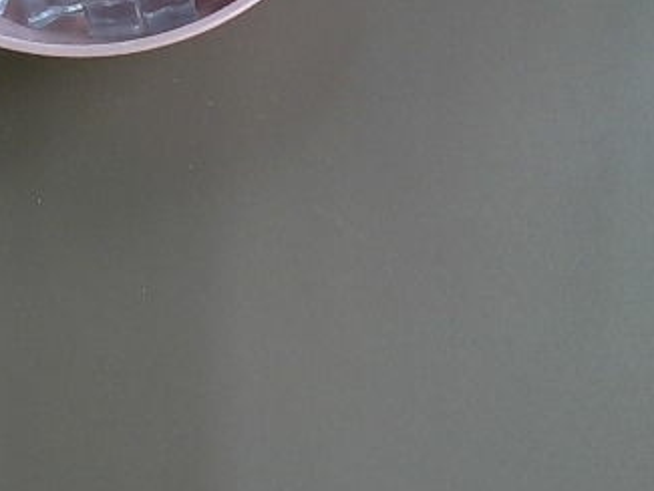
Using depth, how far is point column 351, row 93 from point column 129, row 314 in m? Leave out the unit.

0.132

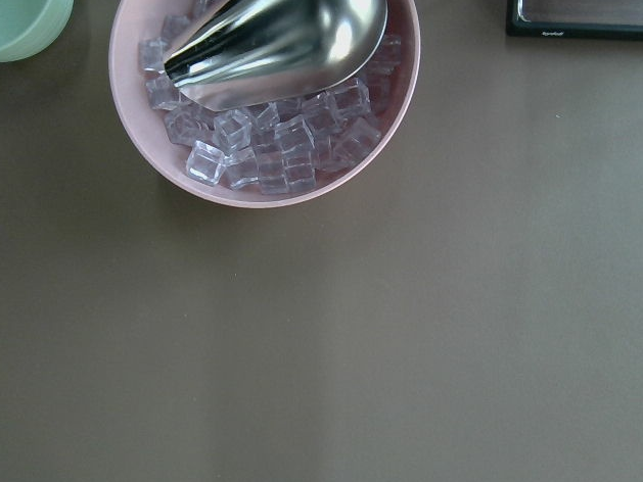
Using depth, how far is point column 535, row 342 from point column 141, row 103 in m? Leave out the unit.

0.353

